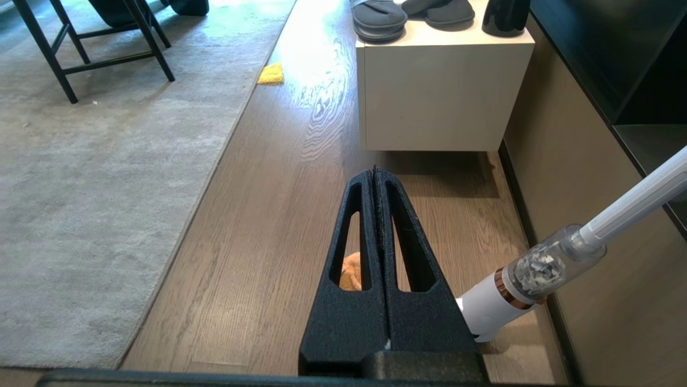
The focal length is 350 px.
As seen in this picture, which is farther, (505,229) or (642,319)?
(505,229)

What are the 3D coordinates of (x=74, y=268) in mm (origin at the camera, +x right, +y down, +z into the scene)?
(-696, 195, 889)

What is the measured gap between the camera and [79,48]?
1593mm

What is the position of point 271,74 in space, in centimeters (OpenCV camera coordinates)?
(-30.6, -52.3, 151.3)

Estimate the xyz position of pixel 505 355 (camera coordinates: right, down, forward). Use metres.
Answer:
(0.335, 0.330, 0.693)

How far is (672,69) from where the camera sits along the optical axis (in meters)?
0.498

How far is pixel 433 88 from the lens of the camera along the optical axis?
820mm

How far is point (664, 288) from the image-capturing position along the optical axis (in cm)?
44.9

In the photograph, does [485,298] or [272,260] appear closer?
[485,298]

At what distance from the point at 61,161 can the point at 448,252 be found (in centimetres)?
130.4

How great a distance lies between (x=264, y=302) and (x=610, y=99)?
0.799m

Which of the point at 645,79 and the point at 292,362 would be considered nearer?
the point at 645,79

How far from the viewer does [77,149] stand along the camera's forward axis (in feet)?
4.038

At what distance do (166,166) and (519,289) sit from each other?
107.9cm

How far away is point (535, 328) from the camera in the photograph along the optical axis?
732mm

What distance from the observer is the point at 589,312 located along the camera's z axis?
2.004 ft

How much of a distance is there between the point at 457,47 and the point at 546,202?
40.6cm

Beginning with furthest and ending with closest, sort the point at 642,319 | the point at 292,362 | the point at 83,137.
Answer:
1. the point at 83,137
2. the point at 292,362
3. the point at 642,319

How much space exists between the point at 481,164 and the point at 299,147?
1.947 ft

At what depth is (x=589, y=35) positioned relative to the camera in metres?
0.649

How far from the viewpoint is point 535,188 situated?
0.830 m

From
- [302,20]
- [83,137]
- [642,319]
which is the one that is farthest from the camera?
[302,20]

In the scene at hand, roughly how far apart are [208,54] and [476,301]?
1648mm
